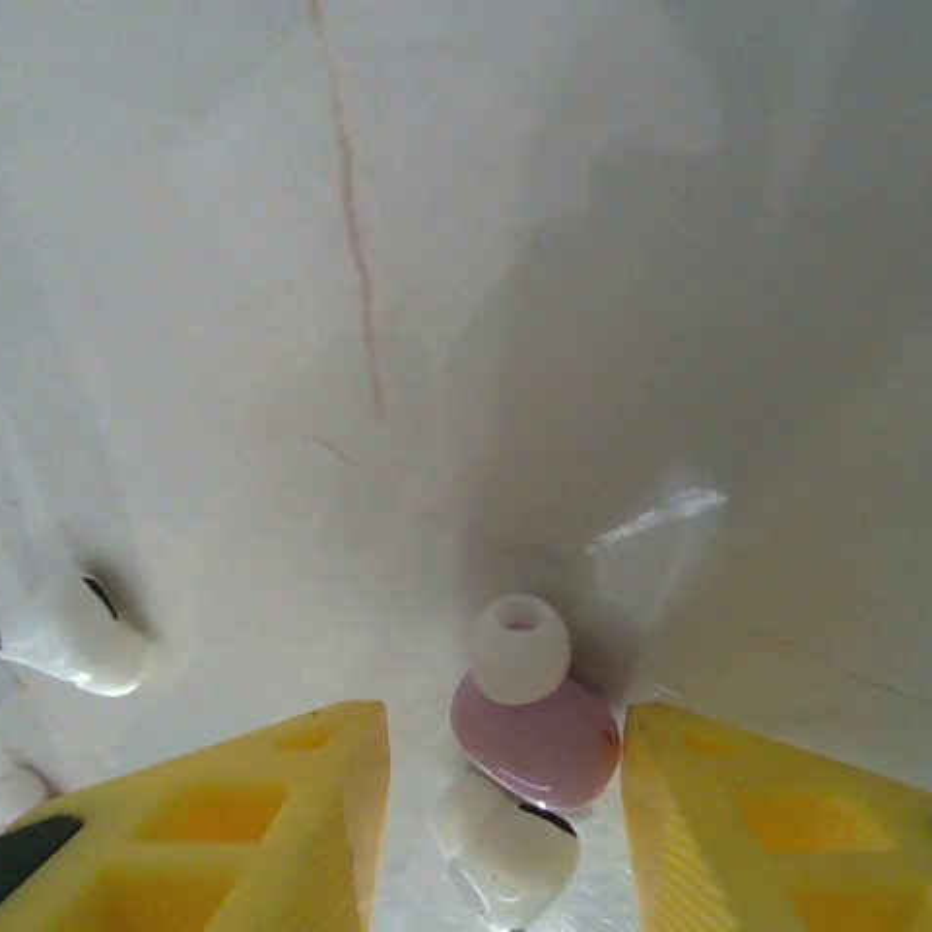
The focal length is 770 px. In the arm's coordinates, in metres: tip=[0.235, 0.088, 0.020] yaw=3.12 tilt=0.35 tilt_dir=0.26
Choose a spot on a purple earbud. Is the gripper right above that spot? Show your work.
Purple earbud: pixel (542, 746)
Where the gripper would land: (506, 738)
Error right in the image: about 0.005 m
Error up in the image: about 0.002 m
Image right, in the arm's axes = (cos(yaw), sin(yaw)) = (cos(3.12), sin(3.12)) = (-1.000, 0.022)
Image up, in the arm's axes = (-sin(yaw), cos(yaw)) = (-0.022, -1.000)
Move = error right * image right + error up * image up = 0.005 * (-1.000, 0.022) + 0.002 * (-0.022, -1.000) = (-0.005, -0.002) m
Target = tip + move = (0.235, 0.088) + (-0.005, -0.002) = (0.230, 0.086) m
Length of the move = sqrt((-0.005)^2 + (-0.002)^2) = 0.005 m
Lined up (within 0.02 m)? 0.005 < 0.02, so yes
